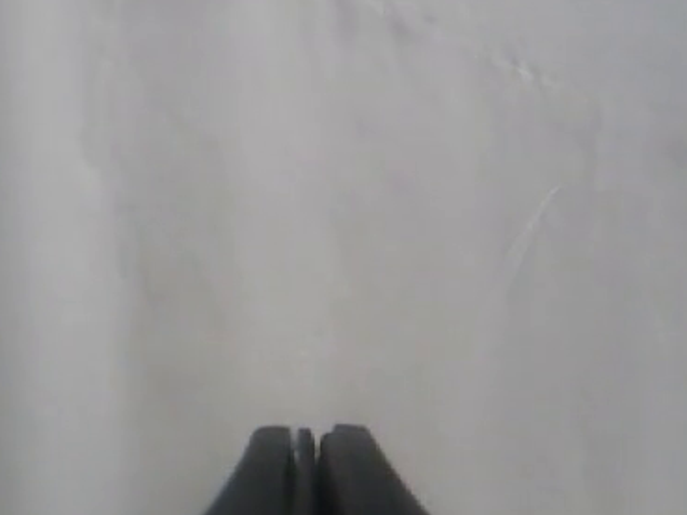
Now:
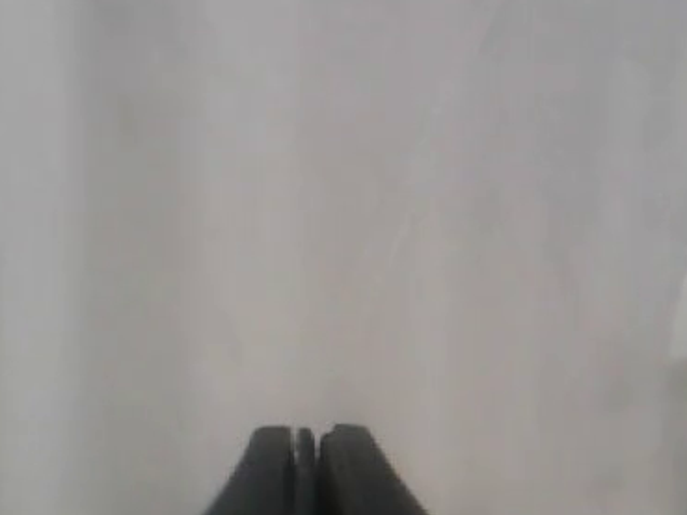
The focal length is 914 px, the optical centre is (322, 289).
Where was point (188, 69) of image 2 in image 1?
[231, 338]
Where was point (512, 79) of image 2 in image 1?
[540, 325]
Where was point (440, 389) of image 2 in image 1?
out of view
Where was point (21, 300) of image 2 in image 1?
out of view
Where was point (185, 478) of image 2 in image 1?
out of view
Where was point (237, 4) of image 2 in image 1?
[276, 277]
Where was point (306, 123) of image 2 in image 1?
[343, 380]
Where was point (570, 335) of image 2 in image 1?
out of view
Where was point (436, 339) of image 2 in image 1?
out of view
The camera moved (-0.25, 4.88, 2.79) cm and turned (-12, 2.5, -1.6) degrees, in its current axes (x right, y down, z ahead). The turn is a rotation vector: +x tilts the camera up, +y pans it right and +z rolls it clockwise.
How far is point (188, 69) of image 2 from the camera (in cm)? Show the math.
Same point in image 1: (231, 338)
Lens distortion: small
With the camera's turn undone = (231, 338) rotated by (12, -2.5, 1.6) degrees = (190, 142)
Disparity in y = 142 - 69 = 73 px
Pixels from centre = 142 - 289 = -147 px
Depth = (focal length × move down - pixels from centre × move ahead) / disparity = (914 × 4.88 - (-147) × 2.79) / 73 = (4460.32 - (-410.13)) / 73 = 4870.45 / 73 = 66.7 cm
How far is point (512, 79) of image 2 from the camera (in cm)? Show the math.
Same point in image 1: (540, 325)
Lens distortion: small
With the camera's turn undone = (540, 325) rotated by (12, -2.5, 1.6) degrees = (502, 138)
Disparity in y = 138 - 79 = 59 px
Pixels from centre = 138 - 289 = -151 px
Depth = (focal length × move down - pixels from centre × move ahead) / disparity = (914 × 4.88 - (-151) × 2.79) / 59 = (4460.32 - (-421.29)) / 59 = 4881.61 / 59 = 82.7 cm
